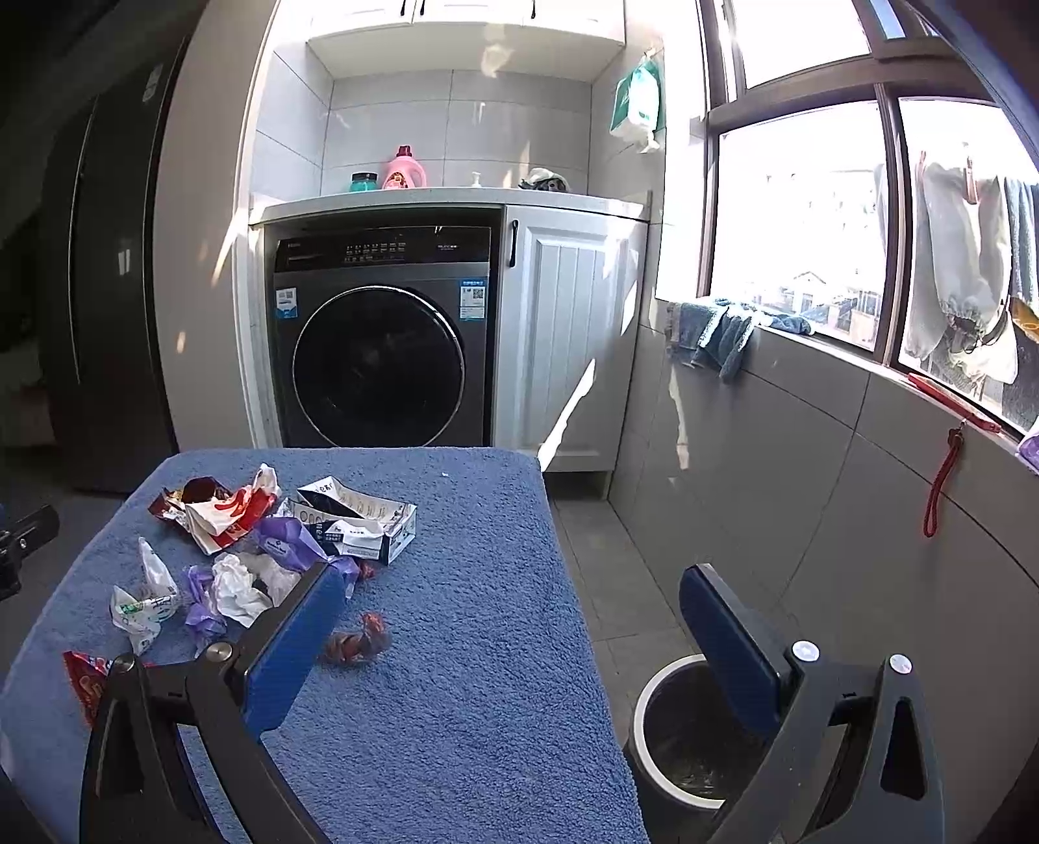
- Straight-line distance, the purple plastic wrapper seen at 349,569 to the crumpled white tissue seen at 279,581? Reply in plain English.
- The direct distance between the purple plastic wrapper seen at 349,569 and the crumpled white tissue seen at 279,581 works out to 2.5 inches.
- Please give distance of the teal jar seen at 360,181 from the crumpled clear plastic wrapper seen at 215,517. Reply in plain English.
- A straight line from the teal jar seen at 360,181 to the crumpled clear plastic wrapper seen at 215,517 would be 55.6 inches long.
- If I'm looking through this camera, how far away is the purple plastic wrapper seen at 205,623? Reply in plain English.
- The purple plastic wrapper seen at 205,623 sits 8.5 inches from the camera.
